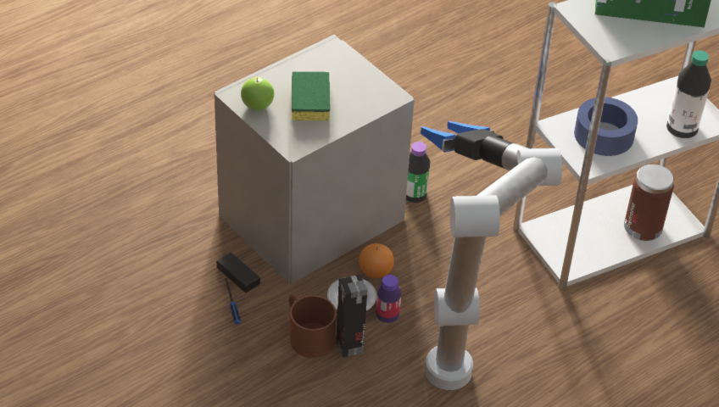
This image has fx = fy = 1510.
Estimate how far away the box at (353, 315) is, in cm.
285.2
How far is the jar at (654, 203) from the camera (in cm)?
298.1
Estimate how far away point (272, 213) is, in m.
2.911
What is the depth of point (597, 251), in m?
3.070
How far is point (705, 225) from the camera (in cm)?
311.0
